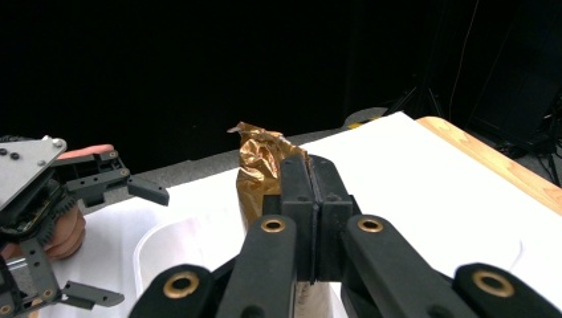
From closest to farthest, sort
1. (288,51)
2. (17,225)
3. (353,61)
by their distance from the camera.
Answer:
(17,225) < (288,51) < (353,61)

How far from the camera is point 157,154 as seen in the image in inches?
48.43

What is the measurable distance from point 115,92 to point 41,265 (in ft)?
3.164

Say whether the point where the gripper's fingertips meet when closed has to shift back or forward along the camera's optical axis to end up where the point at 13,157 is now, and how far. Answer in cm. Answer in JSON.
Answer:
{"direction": "forward", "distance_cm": 7.8}

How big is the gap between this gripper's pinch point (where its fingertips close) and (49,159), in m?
0.188

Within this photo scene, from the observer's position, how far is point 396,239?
0.064m

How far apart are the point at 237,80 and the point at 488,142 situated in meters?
1.233

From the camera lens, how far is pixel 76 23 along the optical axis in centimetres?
86.1

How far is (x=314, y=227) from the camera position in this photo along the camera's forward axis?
0.079 metres

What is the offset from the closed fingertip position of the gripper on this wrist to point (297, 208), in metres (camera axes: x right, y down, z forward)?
(-0.004, 0.007, -0.035)

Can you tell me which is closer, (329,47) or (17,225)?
(17,225)

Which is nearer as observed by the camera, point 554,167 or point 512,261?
point 512,261

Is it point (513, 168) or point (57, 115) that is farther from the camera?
point (57, 115)

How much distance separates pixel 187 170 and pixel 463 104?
1303 millimetres

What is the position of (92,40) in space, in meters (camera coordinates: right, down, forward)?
(-0.594, -0.373, 0.901)

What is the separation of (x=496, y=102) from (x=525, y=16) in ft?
1.179

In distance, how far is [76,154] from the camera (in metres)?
0.253

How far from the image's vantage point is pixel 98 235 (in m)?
0.317

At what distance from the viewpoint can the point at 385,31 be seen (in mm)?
1248

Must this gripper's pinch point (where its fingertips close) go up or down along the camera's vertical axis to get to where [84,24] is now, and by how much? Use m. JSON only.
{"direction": "up", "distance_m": 0.415}

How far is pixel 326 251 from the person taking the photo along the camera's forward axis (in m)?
0.080

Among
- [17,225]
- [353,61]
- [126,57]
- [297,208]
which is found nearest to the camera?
[297,208]

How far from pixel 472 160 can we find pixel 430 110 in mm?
1084

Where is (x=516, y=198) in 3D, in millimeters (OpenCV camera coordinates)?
(269, 45, 326)

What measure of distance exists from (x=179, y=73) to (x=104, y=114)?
31.5cm

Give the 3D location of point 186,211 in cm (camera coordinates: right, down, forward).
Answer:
(-11.1, 6.2, 34.0)

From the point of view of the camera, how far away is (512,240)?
0.286m
